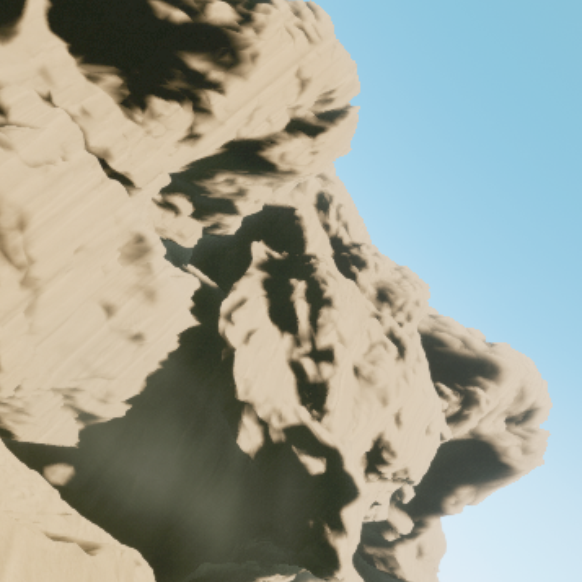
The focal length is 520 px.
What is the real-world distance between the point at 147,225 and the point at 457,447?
52392 millimetres

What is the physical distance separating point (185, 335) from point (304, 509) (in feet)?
50.4

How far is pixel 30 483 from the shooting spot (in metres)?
16.8

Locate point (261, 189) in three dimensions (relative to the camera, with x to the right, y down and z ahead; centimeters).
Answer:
(-256, -885, 4712)

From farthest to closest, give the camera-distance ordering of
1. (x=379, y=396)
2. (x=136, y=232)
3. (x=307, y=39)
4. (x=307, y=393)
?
(x=379, y=396) > (x=307, y=393) > (x=307, y=39) > (x=136, y=232)

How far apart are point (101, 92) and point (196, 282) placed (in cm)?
1592

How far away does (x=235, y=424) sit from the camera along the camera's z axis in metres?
36.7

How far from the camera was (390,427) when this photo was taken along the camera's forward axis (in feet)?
153

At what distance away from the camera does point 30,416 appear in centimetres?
3086

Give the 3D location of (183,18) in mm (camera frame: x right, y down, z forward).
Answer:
(-6461, -16340, 32631)

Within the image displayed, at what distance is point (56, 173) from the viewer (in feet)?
87.1

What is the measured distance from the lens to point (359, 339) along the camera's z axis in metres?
48.4

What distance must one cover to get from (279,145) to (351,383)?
66.7 ft

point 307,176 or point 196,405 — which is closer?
point 196,405

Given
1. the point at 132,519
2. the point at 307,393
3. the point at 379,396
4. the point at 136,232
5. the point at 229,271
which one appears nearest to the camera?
the point at 136,232

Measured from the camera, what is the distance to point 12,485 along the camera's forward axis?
16054 millimetres

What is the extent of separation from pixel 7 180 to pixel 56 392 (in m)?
13.4

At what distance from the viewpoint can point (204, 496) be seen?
36025 mm

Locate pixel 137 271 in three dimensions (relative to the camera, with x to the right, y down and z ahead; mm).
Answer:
(-9600, -1124, 33136)

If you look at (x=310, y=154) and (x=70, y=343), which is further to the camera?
(x=310, y=154)

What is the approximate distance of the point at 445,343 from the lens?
6866 cm

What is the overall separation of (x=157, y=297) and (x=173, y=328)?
106 inches
